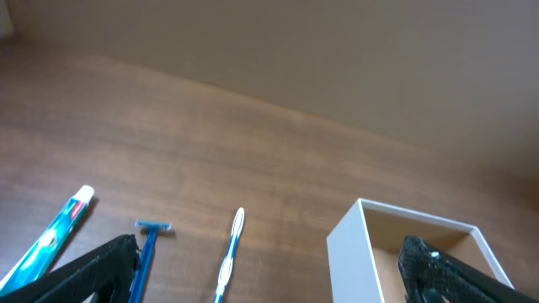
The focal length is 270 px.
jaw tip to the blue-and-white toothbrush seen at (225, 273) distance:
10.4 in.
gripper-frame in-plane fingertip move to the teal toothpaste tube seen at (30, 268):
9.7 in to the left, 6.2 in down.
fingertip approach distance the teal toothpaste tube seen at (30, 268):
5.0 in.
